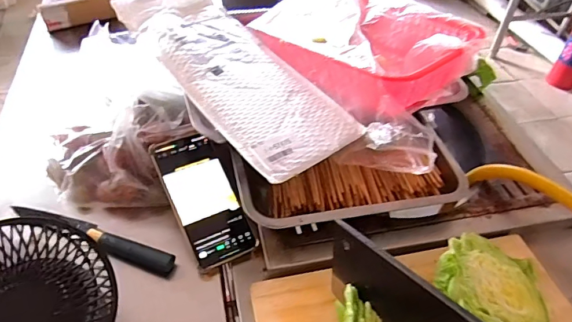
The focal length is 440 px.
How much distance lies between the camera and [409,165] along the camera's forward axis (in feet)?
1.668

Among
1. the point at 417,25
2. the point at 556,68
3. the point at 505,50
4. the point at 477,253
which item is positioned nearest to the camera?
the point at 477,253

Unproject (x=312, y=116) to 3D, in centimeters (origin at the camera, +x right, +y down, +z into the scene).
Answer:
(3.2, -5.3, 53.2)

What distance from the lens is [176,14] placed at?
24.78 inches

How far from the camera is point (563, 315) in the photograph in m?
0.470

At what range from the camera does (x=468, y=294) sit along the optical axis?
415mm

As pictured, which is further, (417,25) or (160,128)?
(417,25)

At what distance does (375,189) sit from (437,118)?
36.9cm

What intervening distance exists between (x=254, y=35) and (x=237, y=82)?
0.110 meters

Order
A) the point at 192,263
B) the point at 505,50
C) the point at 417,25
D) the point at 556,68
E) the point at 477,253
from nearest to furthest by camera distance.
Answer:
the point at 477,253 → the point at 192,263 → the point at 417,25 → the point at 556,68 → the point at 505,50

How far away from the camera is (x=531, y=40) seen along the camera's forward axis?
246.7cm

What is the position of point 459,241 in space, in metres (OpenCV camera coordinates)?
(0.178, 0.083, 0.455)

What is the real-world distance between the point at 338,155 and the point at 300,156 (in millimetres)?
55

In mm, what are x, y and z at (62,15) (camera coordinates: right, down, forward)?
(-433, -283, 858)

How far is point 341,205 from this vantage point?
0.544 meters

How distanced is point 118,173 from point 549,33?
262.1 centimetres

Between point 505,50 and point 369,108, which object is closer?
point 369,108

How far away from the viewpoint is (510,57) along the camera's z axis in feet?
8.277

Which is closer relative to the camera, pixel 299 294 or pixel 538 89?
pixel 299 294

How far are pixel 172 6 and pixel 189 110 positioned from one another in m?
0.203

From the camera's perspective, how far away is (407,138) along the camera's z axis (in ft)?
1.562

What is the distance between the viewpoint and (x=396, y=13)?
66.1 cm

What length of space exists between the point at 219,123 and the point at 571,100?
87.53 inches
